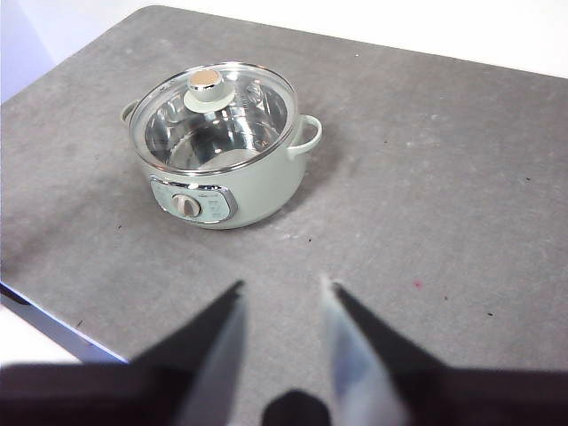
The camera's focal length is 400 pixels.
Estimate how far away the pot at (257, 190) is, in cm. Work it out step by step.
True size ≈ 21.9 cm
Opposite edges: (146, 177), (299, 113)
Size in the image = √((299 − 146)² + (177 − 113)²) = 166 px
Distance = focal length × true size ÷ size in the image = 400 × 21.9 ÷ 166 = 52.8 cm
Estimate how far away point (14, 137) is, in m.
0.774
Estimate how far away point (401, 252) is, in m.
0.548
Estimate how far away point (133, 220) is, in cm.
62.4
